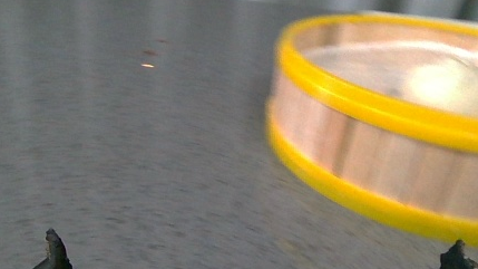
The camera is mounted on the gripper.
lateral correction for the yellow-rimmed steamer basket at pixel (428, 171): right
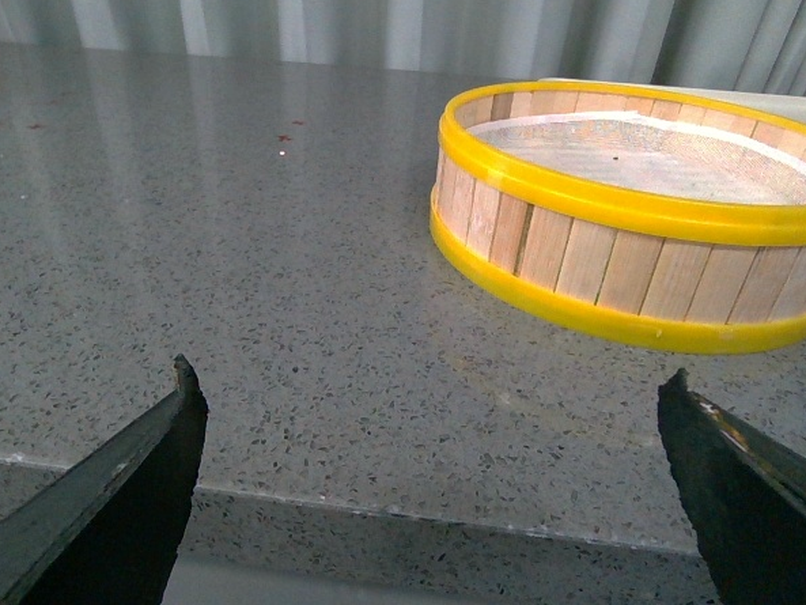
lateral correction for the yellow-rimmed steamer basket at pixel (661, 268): right
